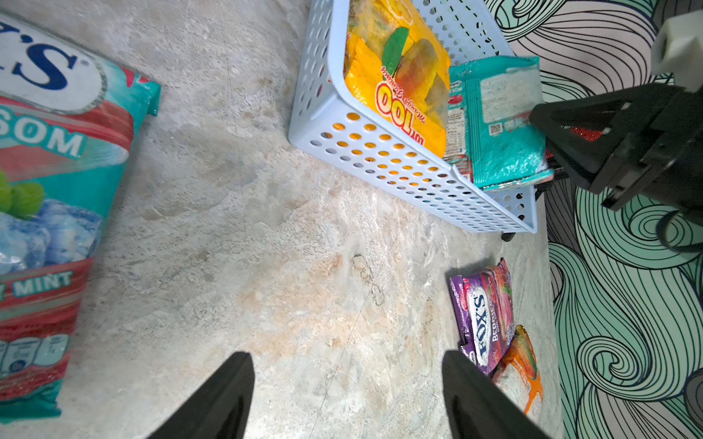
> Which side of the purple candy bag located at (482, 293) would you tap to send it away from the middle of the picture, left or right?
left
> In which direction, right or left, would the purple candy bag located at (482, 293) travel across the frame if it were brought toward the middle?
left
